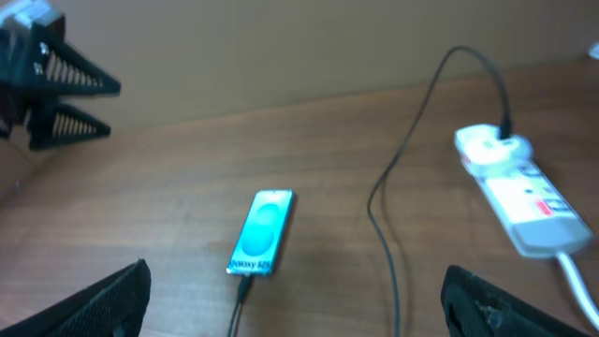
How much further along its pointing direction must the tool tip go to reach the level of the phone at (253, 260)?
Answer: roughly 0.252 m
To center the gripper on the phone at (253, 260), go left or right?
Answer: left
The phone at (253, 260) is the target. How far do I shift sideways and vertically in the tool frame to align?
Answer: 0.061 m to the left, 0.217 m down
